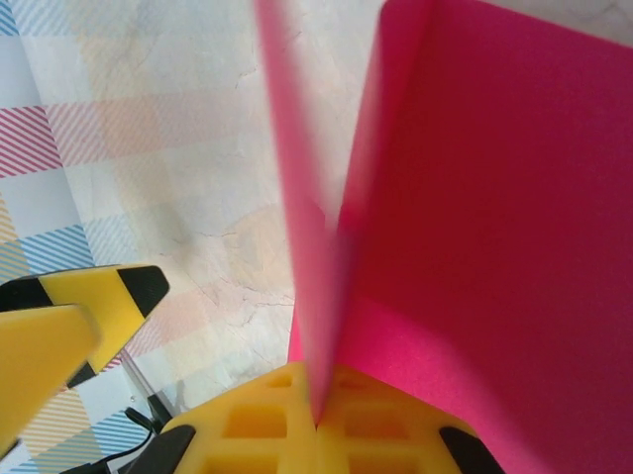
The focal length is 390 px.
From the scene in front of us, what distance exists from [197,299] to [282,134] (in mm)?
150

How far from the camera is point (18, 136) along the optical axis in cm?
51.9

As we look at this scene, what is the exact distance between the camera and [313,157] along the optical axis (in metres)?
0.11

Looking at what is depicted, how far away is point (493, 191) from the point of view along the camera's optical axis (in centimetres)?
7.4

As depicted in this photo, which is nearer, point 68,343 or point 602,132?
point 602,132

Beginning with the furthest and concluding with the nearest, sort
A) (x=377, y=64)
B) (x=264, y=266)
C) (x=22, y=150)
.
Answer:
(x=22, y=150)
(x=264, y=266)
(x=377, y=64)

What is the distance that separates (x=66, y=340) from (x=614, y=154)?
0.14m

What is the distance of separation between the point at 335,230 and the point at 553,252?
0.06 m

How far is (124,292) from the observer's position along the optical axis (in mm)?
198

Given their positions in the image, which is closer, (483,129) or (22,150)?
(483,129)

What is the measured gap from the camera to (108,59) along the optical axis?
23.1 cm

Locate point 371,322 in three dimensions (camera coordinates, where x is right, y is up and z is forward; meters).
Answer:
(0.016, -0.024, 0.111)

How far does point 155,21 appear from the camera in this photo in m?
0.17

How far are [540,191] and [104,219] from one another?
0.42m

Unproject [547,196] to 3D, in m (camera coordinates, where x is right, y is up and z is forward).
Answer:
(0.040, 0.007, 0.067)

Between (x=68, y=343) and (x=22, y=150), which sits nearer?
(x=68, y=343)

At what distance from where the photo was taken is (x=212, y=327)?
0.23 m

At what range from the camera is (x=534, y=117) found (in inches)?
2.56

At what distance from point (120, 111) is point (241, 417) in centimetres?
23.5

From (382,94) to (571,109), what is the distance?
1.51 inches

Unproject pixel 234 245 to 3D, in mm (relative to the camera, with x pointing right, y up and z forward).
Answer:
(-37, -4, 174)

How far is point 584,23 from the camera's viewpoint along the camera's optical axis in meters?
0.06

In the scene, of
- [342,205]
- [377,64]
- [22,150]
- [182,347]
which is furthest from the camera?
[22,150]
